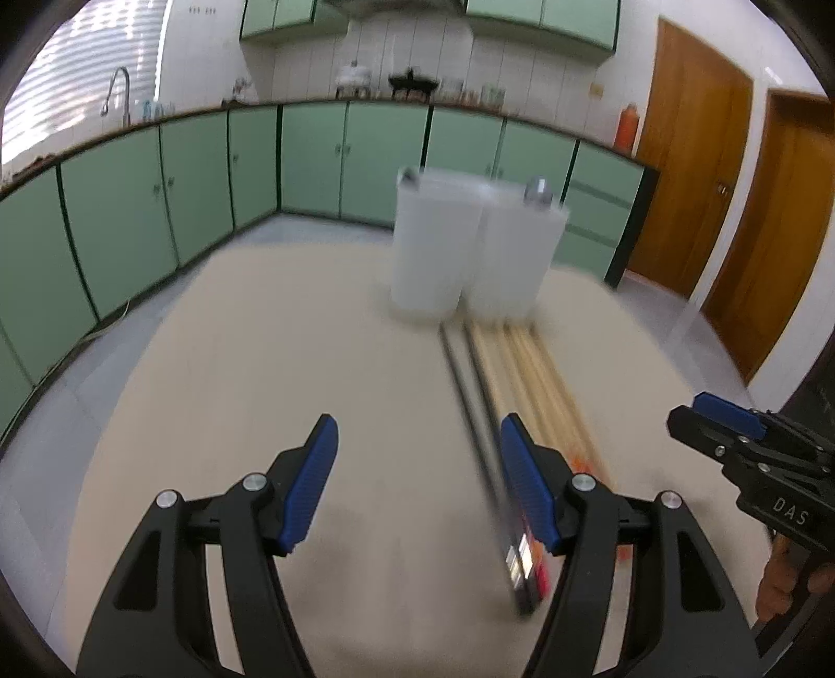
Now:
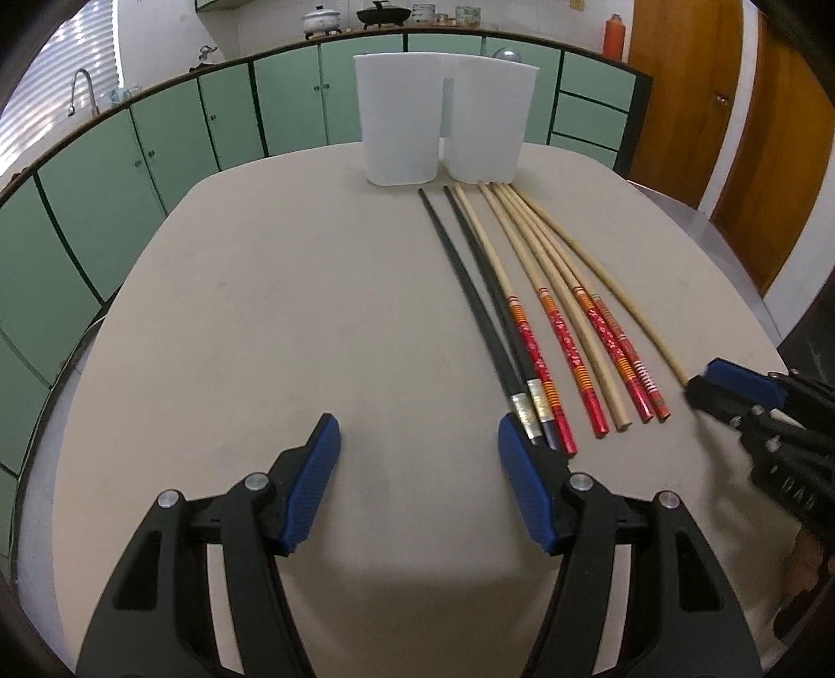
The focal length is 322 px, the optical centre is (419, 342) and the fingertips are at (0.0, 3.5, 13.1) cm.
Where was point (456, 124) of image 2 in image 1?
[483, 259]
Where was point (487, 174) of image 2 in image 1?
[503, 313]
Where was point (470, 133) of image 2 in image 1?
[494, 268]
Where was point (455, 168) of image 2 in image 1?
[475, 300]
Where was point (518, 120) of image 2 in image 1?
[542, 263]
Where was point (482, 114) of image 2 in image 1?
[510, 258]
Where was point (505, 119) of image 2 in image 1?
[530, 260]
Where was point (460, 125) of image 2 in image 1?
[486, 260]
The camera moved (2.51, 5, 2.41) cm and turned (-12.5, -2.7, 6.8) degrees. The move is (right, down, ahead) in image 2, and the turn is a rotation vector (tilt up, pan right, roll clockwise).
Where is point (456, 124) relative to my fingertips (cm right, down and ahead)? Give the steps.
In image 1: (483, 259)
Lens distortion: too large to triangulate
Depth ≈ 22.5 cm
Right of the camera ≈ 3.1 cm
Down from the camera ≈ -18.3 cm
Offset = (right, down, depth) - fingertips = (3.1, -18.3, 22.5) - (0.0, 3.5, 13.1) = (3.1, -21.8, 9.4) cm
Between the fingers? no
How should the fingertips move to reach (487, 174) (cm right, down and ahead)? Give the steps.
In image 1: (503, 313)
Lens distortion: too large to triangulate
Depth ≈ 26.0 cm
Right of the camera ≈ 6.2 cm
Down from the camera ≈ -15.3 cm
Offset = (right, down, depth) - fingertips = (6.2, -15.3, 26.0) - (0.0, 3.5, 13.1) = (6.2, -18.8, 12.9) cm
Between the fingers? no
